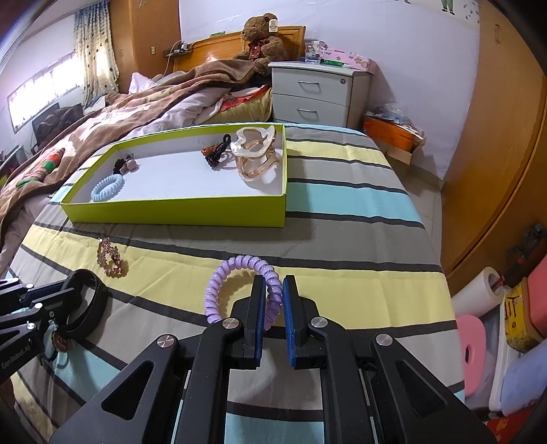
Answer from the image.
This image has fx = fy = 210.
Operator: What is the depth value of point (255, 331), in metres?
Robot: Close to 0.071 m.
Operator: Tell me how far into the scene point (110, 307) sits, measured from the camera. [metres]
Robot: Close to 0.120 m.
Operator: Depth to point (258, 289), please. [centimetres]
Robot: Close to 10.2 cm.
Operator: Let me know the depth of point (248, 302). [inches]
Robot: Close to 3.6 in.
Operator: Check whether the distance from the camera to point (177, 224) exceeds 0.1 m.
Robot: yep
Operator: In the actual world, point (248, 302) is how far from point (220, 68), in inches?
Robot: Around 46.6 in, point to point.
